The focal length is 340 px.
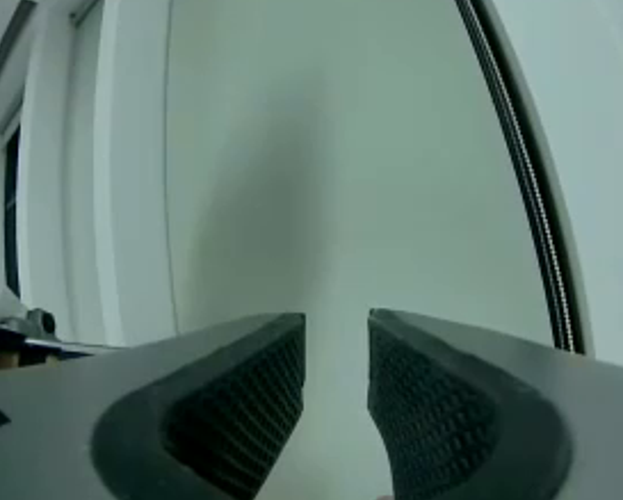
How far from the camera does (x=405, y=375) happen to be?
0.323ft

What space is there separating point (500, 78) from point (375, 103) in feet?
0.628

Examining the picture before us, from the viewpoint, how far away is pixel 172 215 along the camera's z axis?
0.793 m

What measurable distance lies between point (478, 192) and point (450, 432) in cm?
40.2

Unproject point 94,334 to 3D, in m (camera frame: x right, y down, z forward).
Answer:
(-0.758, 0.331, 1.169)

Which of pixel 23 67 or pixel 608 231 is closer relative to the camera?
pixel 608 231

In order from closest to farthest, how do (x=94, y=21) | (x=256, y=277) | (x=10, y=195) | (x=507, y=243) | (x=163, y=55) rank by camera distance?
1. (x=507, y=243)
2. (x=256, y=277)
3. (x=163, y=55)
4. (x=94, y=21)
5. (x=10, y=195)

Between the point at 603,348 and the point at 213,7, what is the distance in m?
0.969

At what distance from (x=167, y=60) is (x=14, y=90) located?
2.132 meters

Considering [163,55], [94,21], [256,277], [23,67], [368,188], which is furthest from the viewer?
[23,67]

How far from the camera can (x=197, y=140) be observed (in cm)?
73.2

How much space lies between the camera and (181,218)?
0.773 m

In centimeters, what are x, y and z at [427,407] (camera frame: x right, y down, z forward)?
(2.9, 4.2, 8.9)

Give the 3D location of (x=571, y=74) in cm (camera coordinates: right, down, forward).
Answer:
(23.3, -14.2, 23.2)

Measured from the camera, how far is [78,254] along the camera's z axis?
122.3 cm

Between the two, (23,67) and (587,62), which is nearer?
(587,62)

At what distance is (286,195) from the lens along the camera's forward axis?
59.7 cm

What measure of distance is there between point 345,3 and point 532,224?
480 millimetres

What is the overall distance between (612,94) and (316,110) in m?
0.439

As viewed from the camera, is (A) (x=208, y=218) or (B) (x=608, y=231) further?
(A) (x=208, y=218)

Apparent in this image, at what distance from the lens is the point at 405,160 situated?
0.472 metres

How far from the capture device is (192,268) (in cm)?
75.3

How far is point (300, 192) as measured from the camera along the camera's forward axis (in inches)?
22.77
